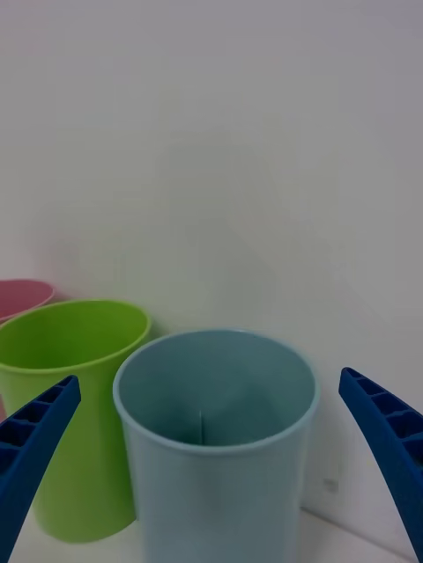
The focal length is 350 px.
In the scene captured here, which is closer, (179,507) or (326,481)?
(179,507)

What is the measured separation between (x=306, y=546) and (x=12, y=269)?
0.554 meters

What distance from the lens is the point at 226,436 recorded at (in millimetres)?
382

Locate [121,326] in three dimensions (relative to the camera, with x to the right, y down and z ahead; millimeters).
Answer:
(-107, 53, 428)

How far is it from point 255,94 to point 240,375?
26.4 cm

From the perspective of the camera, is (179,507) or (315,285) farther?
(315,285)

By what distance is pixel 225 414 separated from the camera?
37.3cm

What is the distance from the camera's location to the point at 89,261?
463 mm

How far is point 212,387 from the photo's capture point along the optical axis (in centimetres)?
36.3

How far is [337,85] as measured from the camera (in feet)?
0.872

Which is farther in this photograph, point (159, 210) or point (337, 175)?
point (159, 210)

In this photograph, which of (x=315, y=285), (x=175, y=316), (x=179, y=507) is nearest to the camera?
(x=179, y=507)

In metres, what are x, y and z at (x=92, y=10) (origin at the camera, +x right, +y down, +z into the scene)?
(-0.118, -0.283, 0.352)

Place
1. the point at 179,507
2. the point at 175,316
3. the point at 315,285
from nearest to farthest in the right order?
the point at 179,507 < the point at 315,285 < the point at 175,316

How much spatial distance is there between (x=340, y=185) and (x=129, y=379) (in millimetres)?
241

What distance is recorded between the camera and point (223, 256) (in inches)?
14.13

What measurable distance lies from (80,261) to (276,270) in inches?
10.88

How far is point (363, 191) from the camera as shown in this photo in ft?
0.910

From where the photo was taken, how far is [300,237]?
1.029 ft

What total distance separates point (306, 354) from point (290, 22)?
0.290 meters

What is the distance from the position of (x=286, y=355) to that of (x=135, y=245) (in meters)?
0.216

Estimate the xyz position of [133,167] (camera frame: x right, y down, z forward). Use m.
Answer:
(-0.082, -0.129, 0.382)

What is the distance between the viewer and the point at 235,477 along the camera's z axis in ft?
0.715
